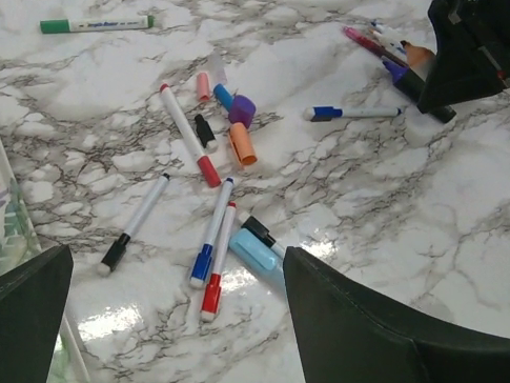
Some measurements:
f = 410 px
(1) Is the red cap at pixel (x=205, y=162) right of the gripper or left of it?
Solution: Right
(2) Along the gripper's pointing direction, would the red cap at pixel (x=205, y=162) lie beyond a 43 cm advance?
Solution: No
